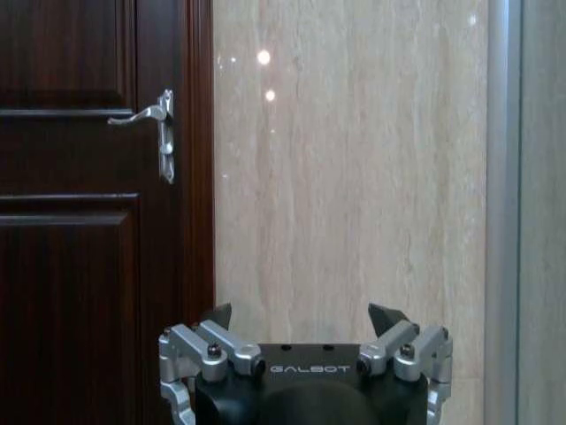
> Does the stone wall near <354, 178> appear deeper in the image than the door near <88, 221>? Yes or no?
No
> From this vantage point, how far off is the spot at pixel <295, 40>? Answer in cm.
51.6
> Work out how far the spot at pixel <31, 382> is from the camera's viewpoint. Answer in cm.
61.9
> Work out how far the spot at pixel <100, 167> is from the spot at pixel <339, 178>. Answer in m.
0.502
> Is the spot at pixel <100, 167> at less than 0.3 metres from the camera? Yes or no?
No
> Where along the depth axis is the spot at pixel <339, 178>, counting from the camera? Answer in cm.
52.3
